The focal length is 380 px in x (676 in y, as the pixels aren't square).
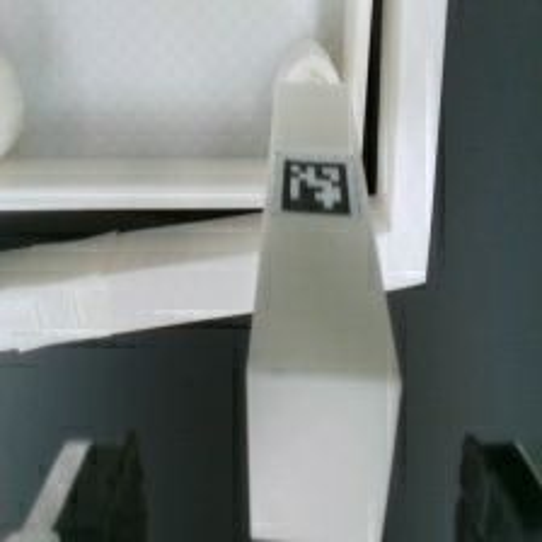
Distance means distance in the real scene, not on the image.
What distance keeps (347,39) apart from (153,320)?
0.131 meters

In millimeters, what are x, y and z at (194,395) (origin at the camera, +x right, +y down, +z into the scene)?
(-54, 49, 257)

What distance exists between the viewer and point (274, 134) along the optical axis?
0.134 meters

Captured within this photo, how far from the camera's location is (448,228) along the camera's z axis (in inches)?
9.14

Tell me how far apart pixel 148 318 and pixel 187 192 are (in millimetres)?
47

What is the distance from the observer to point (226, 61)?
20.0 centimetres

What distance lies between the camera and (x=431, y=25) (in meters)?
0.171

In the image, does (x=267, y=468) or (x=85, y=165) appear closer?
(x=267, y=468)

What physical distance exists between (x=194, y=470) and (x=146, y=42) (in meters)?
0.166

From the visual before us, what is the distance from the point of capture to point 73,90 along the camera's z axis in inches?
7.88

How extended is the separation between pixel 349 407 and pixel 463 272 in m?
0.193

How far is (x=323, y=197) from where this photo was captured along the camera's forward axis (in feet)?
0.373

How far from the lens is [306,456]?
0.082 metres

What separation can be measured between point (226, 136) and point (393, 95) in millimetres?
87

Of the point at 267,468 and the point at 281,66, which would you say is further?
the point at 281,66

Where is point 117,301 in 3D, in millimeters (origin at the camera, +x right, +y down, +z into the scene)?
(-83, 10, 203)

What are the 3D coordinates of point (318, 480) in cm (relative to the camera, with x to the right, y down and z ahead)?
(0.9, 2.6, 8.3)

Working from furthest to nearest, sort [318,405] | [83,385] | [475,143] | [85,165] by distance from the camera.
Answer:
[83,385] > [475,143] > [85,165] > [318,405]

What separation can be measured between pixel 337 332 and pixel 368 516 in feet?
0.081

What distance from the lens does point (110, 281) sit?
0.658ft

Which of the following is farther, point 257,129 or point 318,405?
point 257,129

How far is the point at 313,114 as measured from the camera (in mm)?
142

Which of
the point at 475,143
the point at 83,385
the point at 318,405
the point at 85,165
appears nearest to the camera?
the point at 318,405
